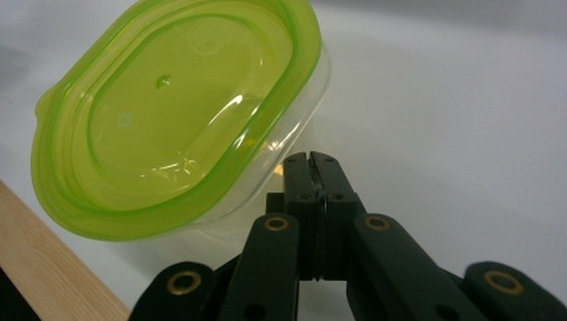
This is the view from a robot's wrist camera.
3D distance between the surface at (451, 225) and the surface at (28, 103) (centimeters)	29
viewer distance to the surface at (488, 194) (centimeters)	12
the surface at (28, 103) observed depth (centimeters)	22
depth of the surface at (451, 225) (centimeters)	12
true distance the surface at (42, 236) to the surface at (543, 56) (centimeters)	29
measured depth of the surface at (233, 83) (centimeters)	17
